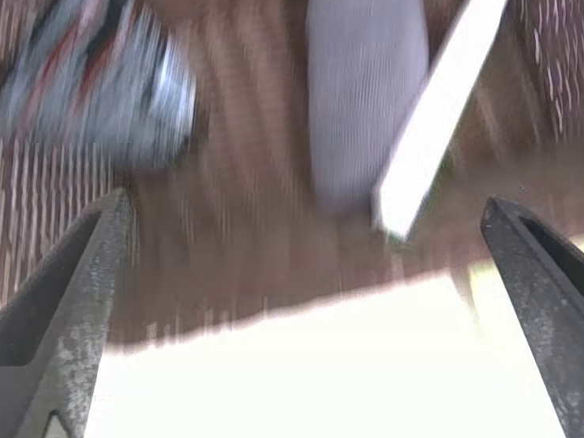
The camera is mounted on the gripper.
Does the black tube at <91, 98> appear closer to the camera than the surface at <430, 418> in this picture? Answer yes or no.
yes
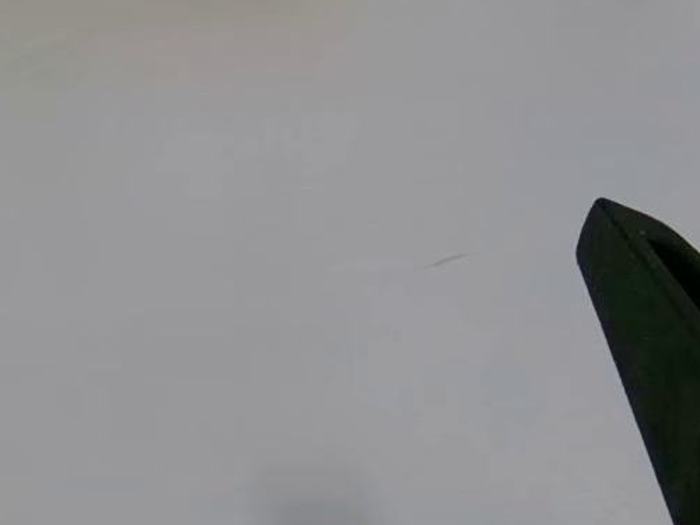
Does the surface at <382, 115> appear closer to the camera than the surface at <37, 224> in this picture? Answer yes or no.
no
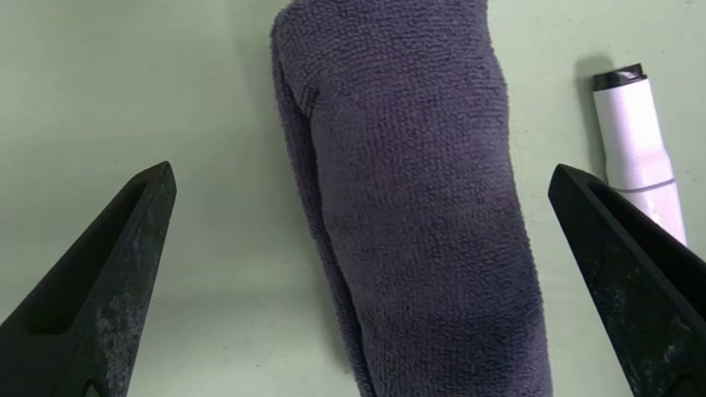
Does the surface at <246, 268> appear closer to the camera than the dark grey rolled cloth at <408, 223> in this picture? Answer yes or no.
no
